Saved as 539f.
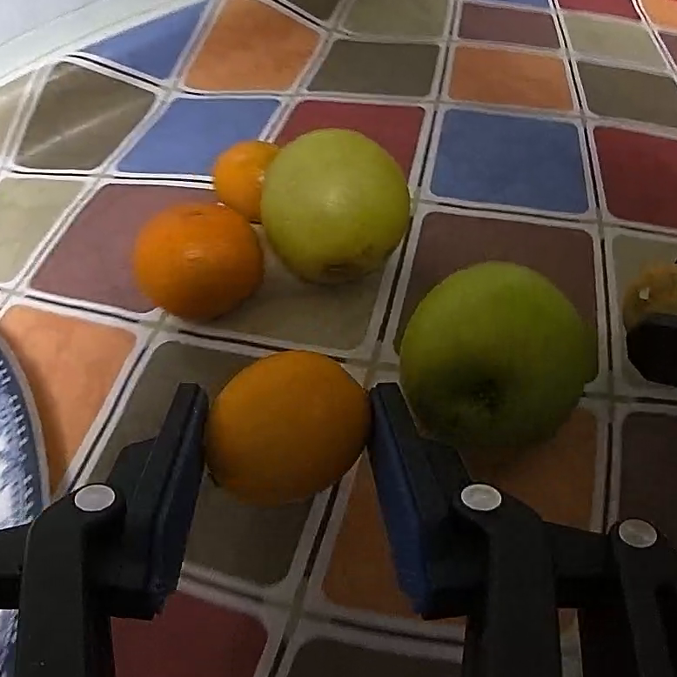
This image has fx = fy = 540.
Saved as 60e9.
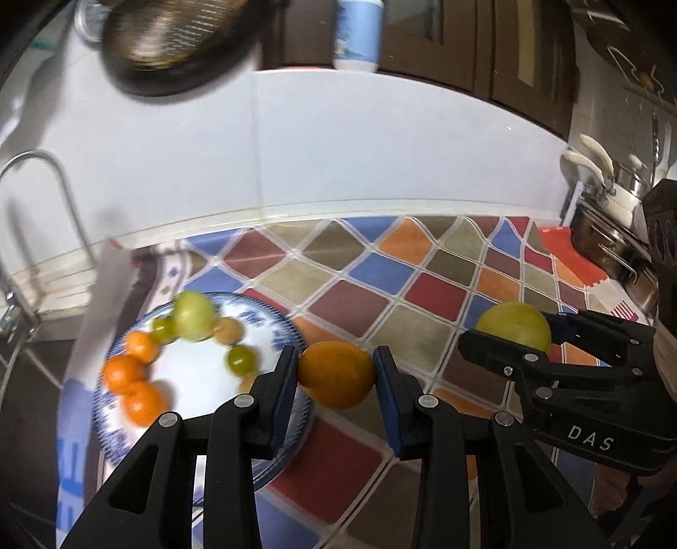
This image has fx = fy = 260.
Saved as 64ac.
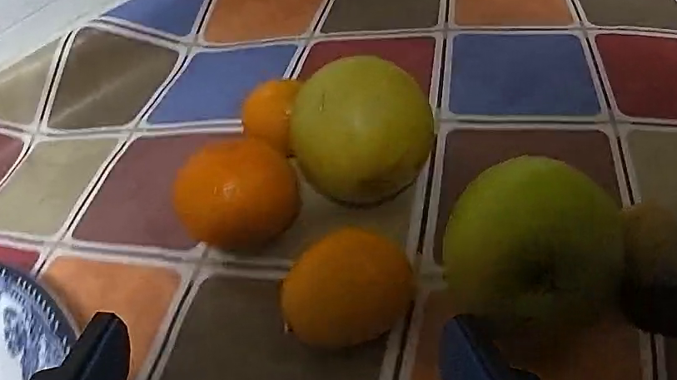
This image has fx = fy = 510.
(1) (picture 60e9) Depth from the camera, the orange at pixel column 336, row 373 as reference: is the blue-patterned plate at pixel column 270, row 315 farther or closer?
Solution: Farther
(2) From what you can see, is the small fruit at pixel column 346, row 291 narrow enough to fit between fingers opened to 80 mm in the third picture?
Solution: Yes
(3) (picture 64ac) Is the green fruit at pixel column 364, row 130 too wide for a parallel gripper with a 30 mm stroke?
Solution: Yes
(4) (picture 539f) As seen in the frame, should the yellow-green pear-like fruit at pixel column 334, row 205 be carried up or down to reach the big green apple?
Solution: Down
